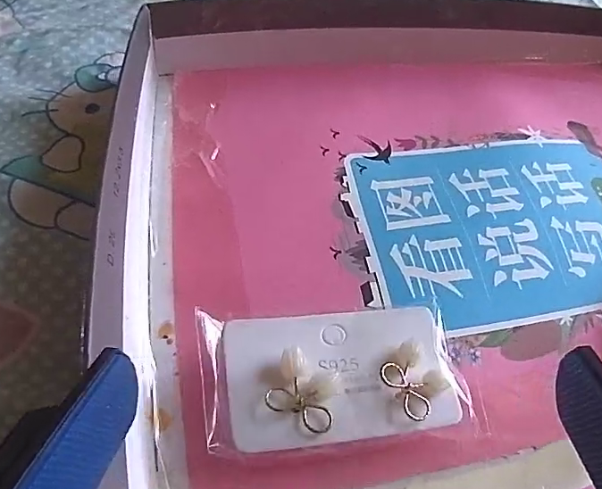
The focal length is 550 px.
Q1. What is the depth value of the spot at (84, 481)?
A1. 9 centimeters

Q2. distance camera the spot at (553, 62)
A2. 26 centimeters

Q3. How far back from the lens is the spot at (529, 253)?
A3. 19 centimeters

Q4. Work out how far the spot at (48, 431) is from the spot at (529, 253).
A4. 17 centimeters

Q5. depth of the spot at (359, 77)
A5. 24 centimeters

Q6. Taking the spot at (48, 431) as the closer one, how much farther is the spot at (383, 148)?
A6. 14 centimeters

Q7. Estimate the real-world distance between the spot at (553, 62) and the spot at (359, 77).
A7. 11 centimeters

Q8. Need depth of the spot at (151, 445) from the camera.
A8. 14 centimeters

